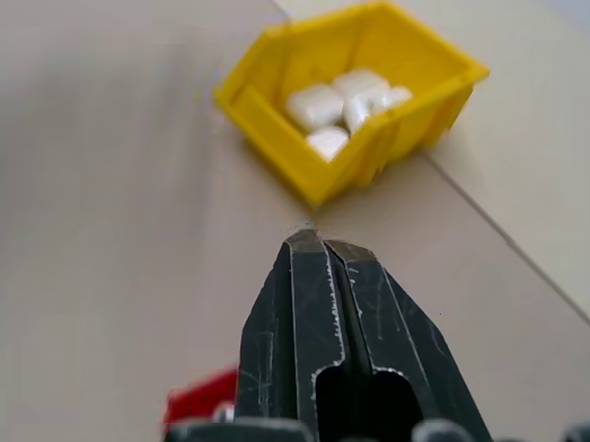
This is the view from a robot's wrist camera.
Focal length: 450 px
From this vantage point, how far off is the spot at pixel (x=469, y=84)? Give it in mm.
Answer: 331 millimetres
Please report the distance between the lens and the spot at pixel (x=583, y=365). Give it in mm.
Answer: 288 millimetres
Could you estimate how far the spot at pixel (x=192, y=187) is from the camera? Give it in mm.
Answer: 308 millimetres
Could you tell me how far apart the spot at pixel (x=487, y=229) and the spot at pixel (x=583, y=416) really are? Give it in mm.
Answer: 139 millimetres
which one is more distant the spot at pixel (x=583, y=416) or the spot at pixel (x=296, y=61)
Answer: the spot at pixel (x=296, y=61)
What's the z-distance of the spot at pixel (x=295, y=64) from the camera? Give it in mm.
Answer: 340 millimetres
